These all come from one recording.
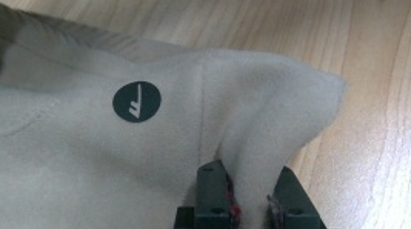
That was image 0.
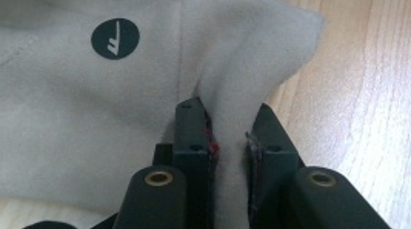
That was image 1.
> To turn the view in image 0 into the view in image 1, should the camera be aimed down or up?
down
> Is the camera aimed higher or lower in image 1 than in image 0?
lower
